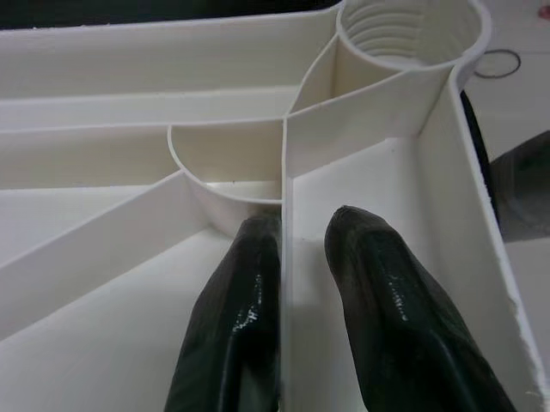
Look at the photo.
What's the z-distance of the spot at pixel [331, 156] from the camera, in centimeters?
Maybe 12.5 centimeters.

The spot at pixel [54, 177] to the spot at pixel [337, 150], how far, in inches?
approx 4.3 inches

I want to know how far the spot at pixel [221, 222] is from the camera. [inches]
4.5 inches, roughly.

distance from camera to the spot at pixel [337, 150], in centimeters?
The camera is 12.4 centimeters from the spot at pixel [337, 150].

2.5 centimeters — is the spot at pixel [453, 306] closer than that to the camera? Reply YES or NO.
NO

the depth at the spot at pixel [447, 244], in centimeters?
Its depth is about 10.2 centimeters.

